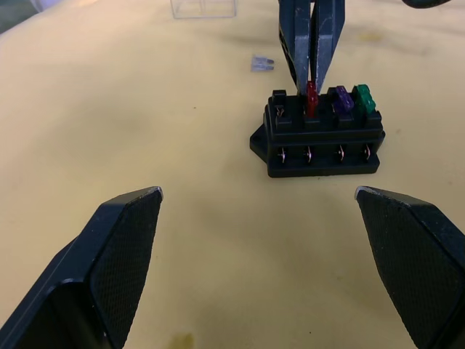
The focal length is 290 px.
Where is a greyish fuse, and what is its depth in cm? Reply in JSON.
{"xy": [261, 64], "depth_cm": 22.5}
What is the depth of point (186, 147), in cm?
17.7
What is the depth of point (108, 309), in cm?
6.2
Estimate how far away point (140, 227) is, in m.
0.080
